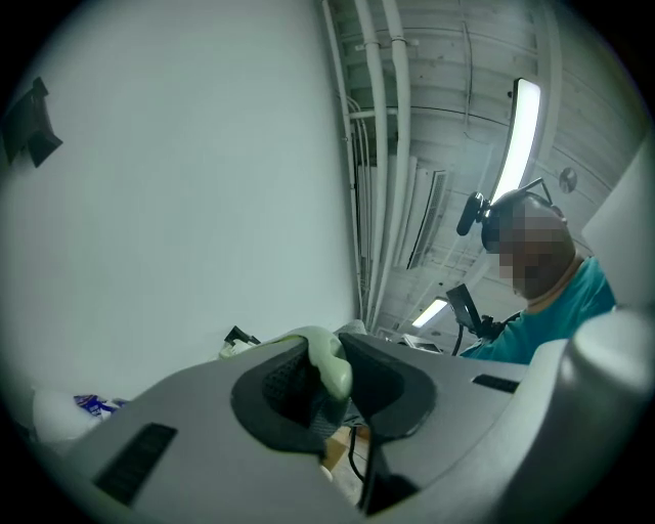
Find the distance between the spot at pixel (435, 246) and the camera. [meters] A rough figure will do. Approximately 1.69m.
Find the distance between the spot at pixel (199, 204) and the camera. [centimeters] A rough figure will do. Approximately 43cm.
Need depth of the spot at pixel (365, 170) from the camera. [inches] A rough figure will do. Approximately 49in.
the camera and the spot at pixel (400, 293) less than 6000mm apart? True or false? True.
